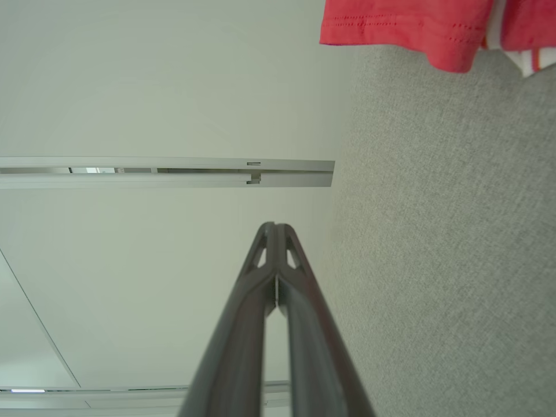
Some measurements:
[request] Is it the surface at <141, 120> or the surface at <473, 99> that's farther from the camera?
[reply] surface at <141, 120>
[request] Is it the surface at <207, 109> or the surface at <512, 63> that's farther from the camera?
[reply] surface at <207, 109>
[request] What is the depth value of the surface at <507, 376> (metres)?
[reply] 0.15
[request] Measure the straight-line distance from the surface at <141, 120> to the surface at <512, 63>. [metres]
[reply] 0.55
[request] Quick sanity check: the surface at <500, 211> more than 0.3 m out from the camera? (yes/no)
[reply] no
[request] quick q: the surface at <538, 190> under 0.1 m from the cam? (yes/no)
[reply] no
